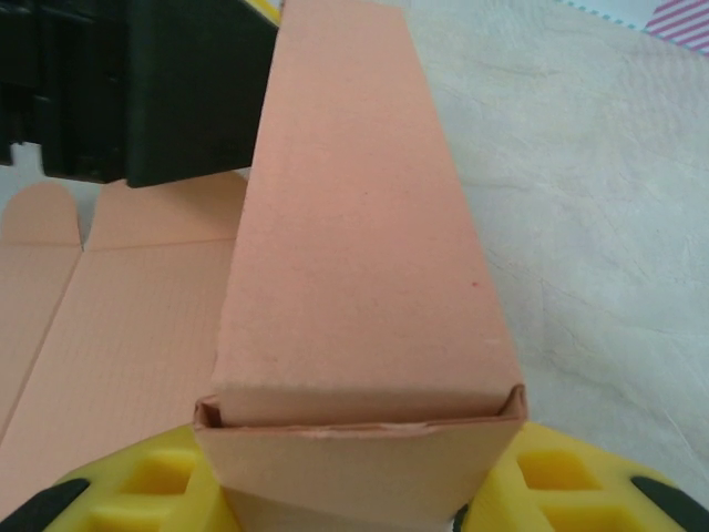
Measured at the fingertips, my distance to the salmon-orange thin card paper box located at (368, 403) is 4.4 centimetres.
